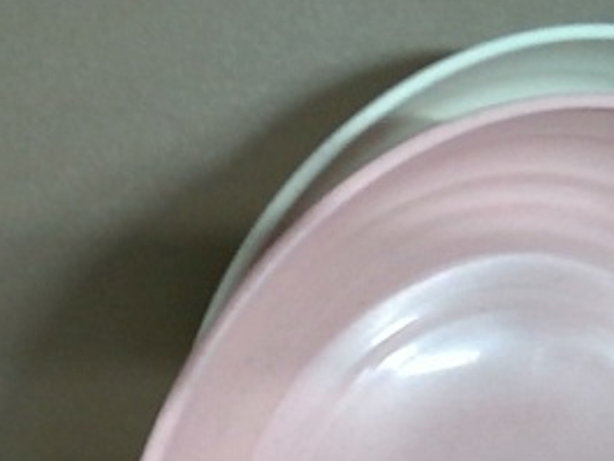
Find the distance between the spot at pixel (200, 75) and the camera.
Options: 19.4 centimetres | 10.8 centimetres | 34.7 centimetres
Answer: 19.4 centimetres
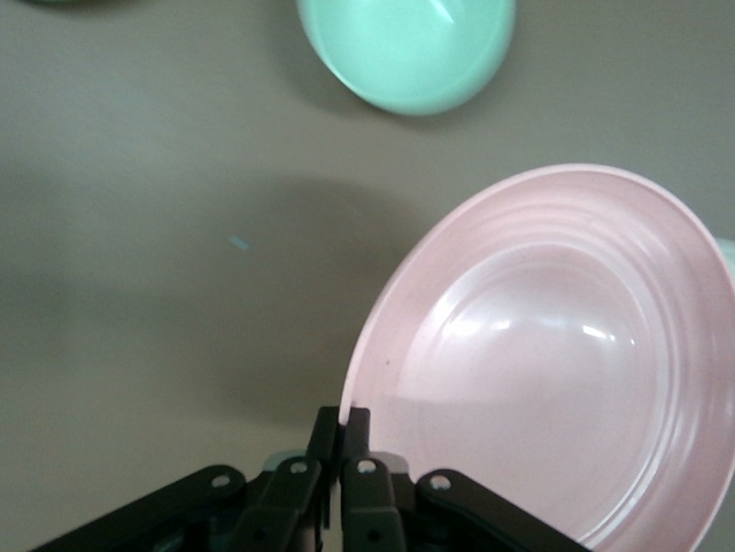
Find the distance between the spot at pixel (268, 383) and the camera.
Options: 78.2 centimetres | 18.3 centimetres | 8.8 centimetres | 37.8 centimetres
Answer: 37.8 centimetres
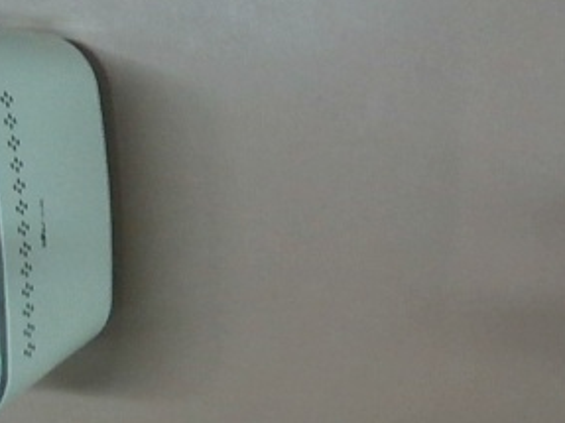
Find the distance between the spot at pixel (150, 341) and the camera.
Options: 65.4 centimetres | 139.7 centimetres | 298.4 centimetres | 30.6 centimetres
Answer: 65.4 centimetres
